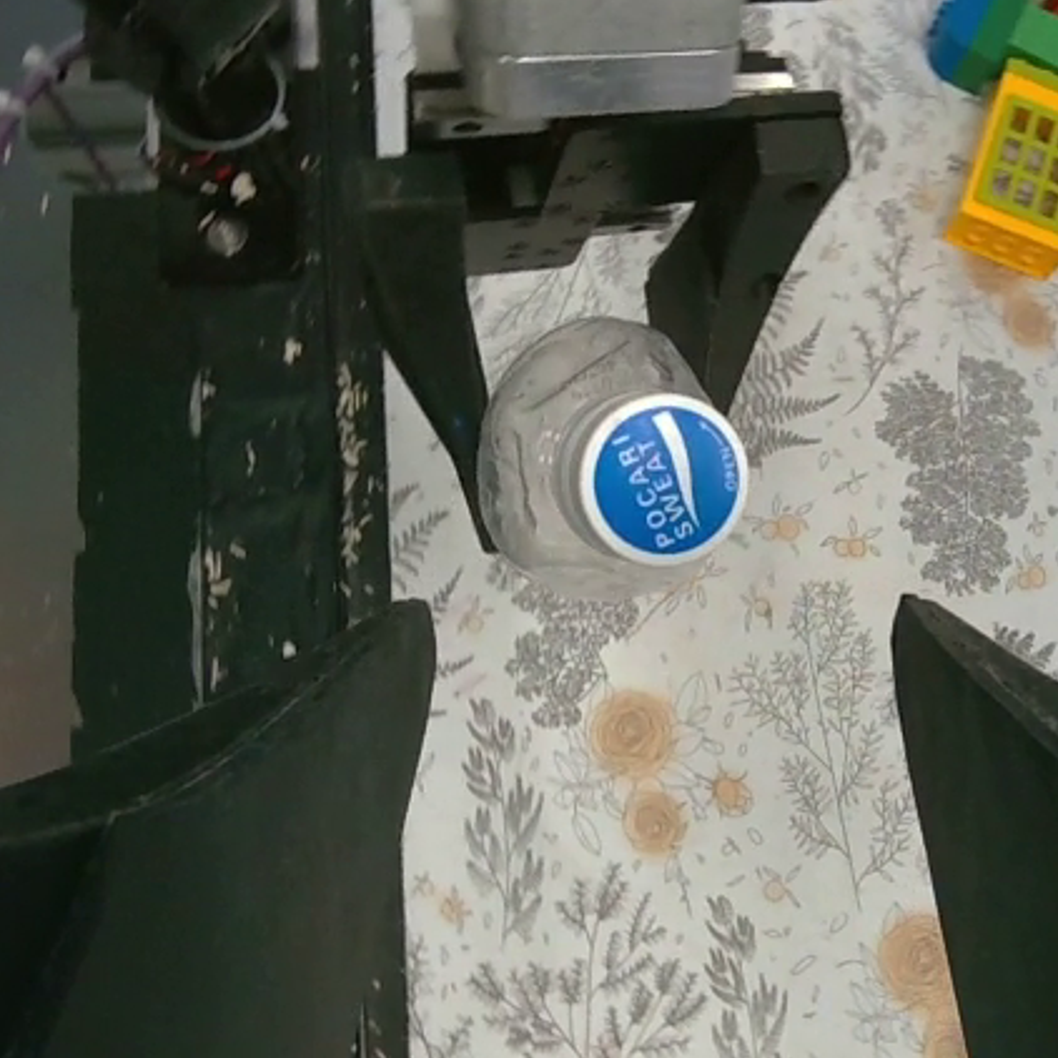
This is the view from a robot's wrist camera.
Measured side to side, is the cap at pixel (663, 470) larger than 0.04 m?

no

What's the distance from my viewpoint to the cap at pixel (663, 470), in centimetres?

16.0 cm

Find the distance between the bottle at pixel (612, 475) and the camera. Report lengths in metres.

0.158 m

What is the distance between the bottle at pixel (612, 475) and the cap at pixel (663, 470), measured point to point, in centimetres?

0.8 cm

